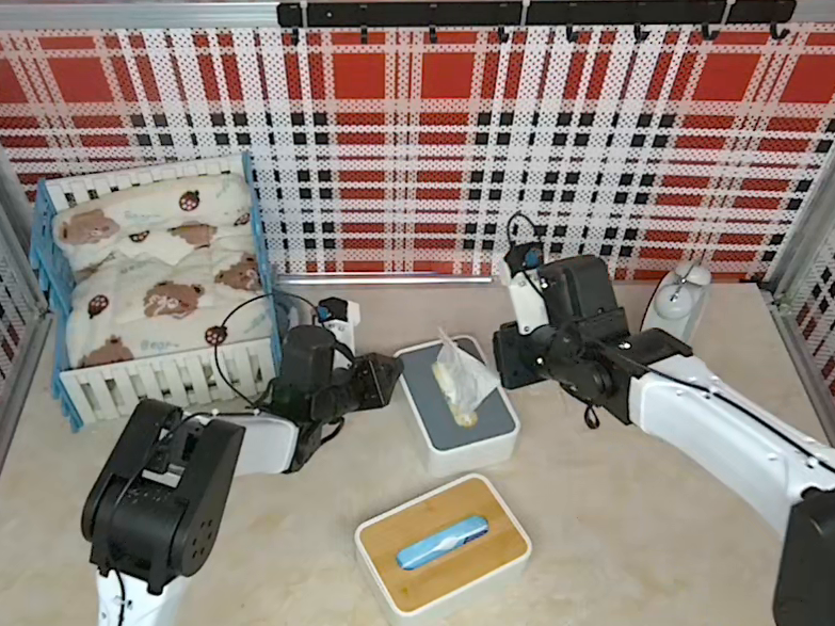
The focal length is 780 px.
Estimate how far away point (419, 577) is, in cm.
87.1
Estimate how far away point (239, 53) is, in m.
0.988
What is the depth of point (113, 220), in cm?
109.2
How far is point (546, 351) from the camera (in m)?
0.791
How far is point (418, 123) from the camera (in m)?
1.078
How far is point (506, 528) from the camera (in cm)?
90.9
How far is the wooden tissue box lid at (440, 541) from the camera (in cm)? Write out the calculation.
Real size ~ 17.6 cm
Endpoints: (372, 573), (507, 509)
Size in pixels = sqrt((507 - 372)**2 + (573 - 509)**2) = 149 px
Depth = focal length * real size / size in pixels = 780 * 17.6 / 149 = 92.1 cm
